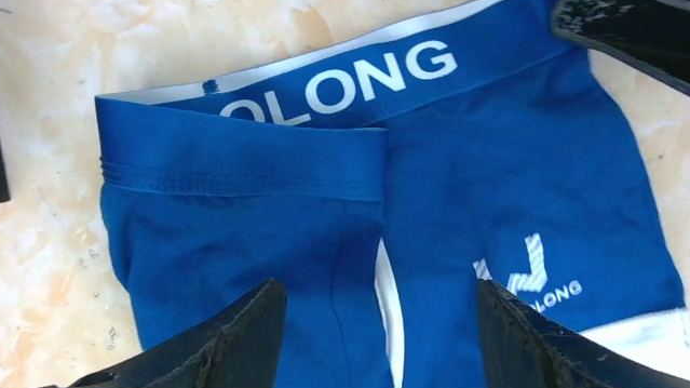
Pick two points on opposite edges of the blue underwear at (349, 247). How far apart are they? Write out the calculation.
Actual size ~ 22.8 cm
Endpoints: (133, 307), (642, 167)
Apparent size = sqrt((642 - 133)**2 + (307 - 167)**2) = 528 px
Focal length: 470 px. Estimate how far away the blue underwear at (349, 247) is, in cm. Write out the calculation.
Distance = focal length * actual size / apparent size = 470 * 22.8 / 528 = 20.3 cm
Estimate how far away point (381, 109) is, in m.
0.20
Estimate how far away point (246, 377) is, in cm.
10.6
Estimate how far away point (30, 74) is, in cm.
19.3
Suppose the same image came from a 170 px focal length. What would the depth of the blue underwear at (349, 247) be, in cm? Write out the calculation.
Distance = focal length * actual size / apparent size = 170 * 22.8 / 528 = 7.3 cm
